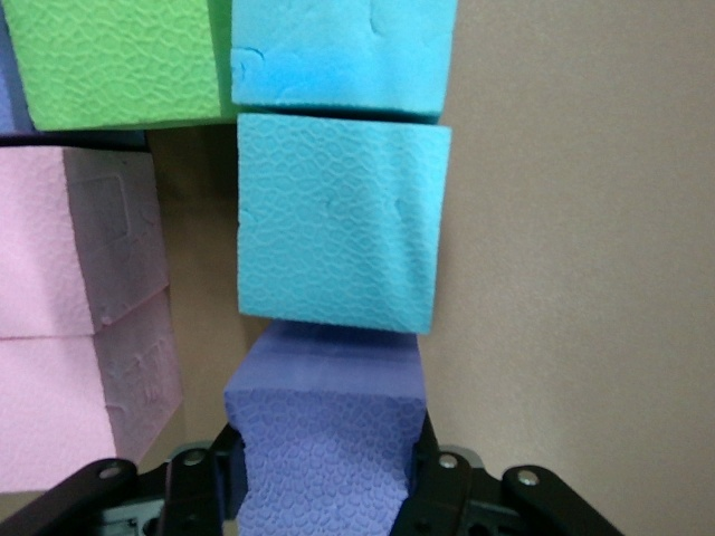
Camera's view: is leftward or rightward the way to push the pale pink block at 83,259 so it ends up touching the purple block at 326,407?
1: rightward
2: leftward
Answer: 1
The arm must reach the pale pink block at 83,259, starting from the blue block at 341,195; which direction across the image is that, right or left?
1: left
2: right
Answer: 1
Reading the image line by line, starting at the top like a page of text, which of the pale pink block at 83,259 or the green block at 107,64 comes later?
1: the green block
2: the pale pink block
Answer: 2
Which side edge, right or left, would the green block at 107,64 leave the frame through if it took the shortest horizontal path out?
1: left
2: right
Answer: 1
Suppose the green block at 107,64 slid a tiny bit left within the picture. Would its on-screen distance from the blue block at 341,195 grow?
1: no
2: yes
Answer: 2
